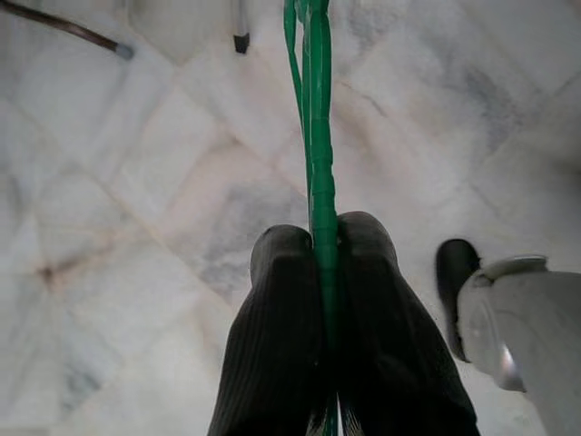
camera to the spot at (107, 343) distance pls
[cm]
74.2 centimeters.
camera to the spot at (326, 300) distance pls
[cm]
7.0 centimeters.
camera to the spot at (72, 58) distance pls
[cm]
82.3 centimeters.
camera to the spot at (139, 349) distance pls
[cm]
72.3 centimeters.
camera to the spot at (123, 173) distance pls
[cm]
75.5 centimeters.
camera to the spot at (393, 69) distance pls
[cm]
64.3 centimeters.
